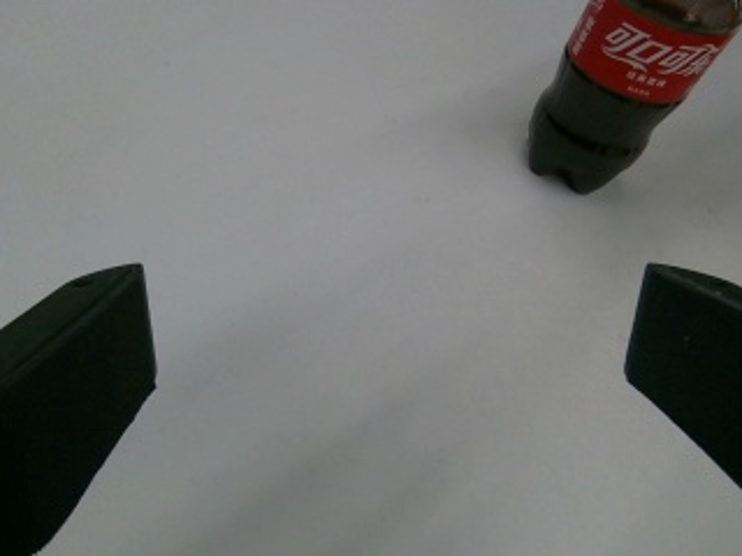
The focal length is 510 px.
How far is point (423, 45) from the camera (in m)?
0.341
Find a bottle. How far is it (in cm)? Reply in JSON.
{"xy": [645, 45], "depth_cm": 22.0}
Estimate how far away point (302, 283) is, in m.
0.231
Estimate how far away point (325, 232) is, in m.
0.248
